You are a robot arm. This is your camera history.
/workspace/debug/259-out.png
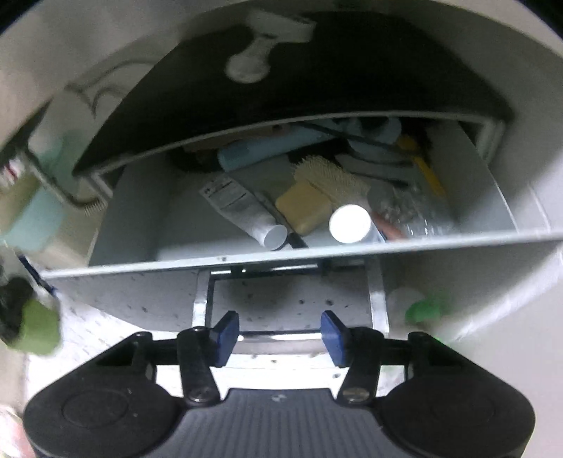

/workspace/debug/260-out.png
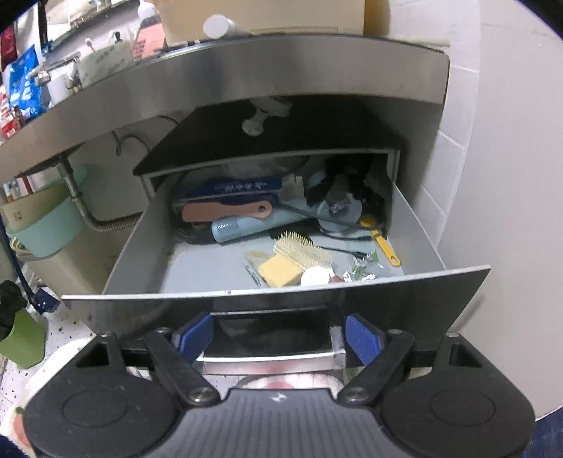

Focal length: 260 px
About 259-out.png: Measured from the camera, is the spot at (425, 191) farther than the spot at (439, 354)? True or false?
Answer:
true
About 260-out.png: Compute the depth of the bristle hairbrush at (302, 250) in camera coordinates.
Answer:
about 0.397 m
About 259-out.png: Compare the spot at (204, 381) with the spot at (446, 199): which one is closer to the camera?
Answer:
the spot at (204, 381)
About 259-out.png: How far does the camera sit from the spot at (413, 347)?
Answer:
about 0.075 m
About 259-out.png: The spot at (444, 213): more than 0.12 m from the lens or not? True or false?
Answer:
true
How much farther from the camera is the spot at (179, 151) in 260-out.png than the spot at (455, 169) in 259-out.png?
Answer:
0.184 m
